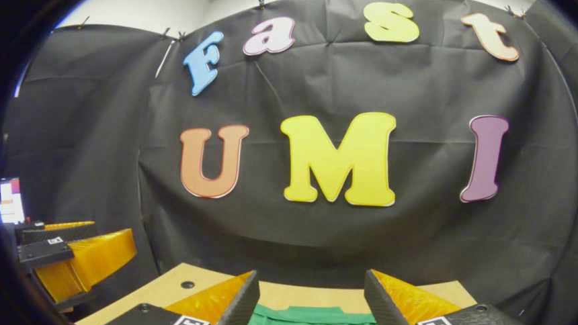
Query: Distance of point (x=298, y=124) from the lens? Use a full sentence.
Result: The range from the camera to point (x=298, y=124) is 660 millimeters.
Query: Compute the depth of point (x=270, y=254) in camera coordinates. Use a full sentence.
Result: The range from the camera to point (x=270, y=254) is 677 millimeters.
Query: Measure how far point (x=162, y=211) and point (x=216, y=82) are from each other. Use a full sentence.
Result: The 3D distance between point (x=162, y=211) and point (x=216, y=82) comes to 640 millimeters.
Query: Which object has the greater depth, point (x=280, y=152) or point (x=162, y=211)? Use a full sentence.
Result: Of point (x=280, y=152) and point (x=162, y=211), the more remote from the camera is point (x=162, y=211).
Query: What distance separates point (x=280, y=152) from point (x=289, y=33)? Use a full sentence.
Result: From point (x=280, y=152) to point (x=289, y=33) it is 499 millimeters.
